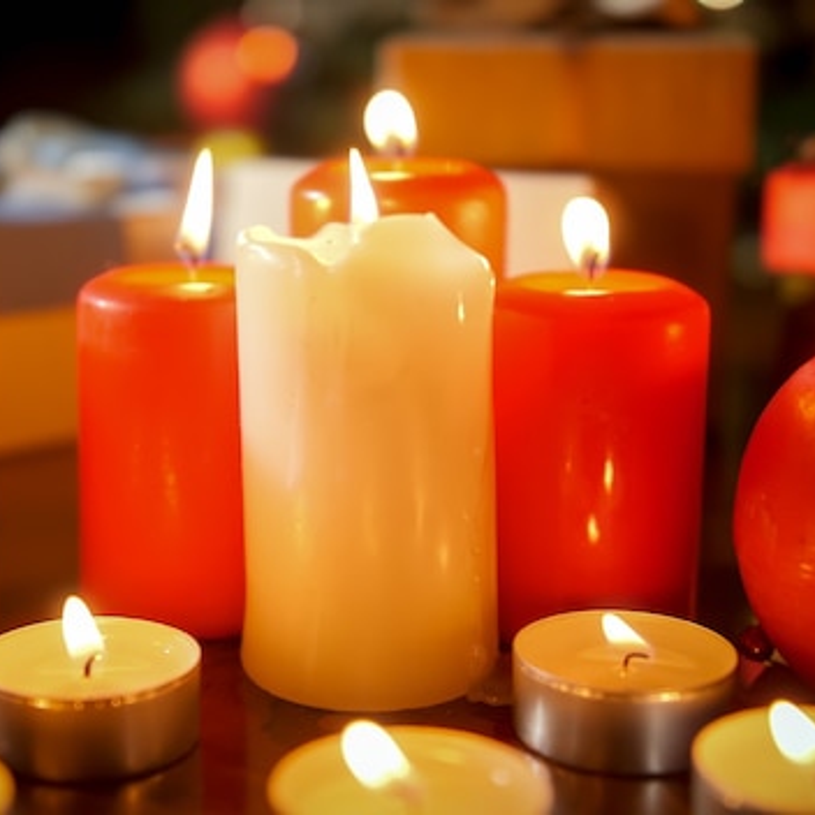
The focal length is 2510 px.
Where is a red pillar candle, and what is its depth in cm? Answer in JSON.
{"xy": [160, 438], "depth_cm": 52.2}
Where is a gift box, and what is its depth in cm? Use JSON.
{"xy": [603, 126], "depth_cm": 80.3}
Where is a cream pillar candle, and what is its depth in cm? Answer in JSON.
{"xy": [366, 461], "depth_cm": 48.2}
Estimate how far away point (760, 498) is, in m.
0.491
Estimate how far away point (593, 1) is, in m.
0.821
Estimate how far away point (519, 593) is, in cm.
52.1
